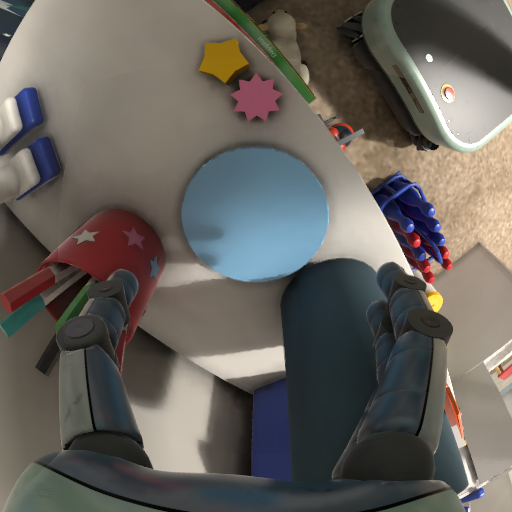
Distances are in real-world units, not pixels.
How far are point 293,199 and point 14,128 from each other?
25.1cm

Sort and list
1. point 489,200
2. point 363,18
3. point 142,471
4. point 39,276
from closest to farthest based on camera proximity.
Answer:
point 142,471
point 39,276
point 363,18
point 489,200

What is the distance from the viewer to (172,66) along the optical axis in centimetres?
14.1

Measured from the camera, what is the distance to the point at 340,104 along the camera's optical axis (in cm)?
65.1

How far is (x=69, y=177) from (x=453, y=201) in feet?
3.827

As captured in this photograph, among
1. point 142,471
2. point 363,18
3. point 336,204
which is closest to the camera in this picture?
point 142,471

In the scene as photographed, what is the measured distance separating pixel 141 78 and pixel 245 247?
0.533 feet

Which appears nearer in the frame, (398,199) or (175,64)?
(175,64)

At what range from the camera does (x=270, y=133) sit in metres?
0.170

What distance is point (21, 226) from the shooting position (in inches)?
8.51

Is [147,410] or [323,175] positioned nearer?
[323,175]

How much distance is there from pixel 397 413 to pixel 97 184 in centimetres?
24.6

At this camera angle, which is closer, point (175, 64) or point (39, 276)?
point (39, 276)

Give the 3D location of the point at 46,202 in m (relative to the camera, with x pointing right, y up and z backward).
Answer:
(-0.219, 0.056, -0.196)

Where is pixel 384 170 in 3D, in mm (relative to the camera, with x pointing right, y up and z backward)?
(442, 294, -757)

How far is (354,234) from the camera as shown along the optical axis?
21.3 cm

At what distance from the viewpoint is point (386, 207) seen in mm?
710

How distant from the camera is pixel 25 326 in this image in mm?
173

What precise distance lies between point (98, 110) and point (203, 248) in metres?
0.151

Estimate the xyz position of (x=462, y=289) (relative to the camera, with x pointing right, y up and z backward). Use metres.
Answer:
(0.903, -0.146, -0.839)

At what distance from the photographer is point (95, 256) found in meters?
0.146

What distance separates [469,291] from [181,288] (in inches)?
45.07

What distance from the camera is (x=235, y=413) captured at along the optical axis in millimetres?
336
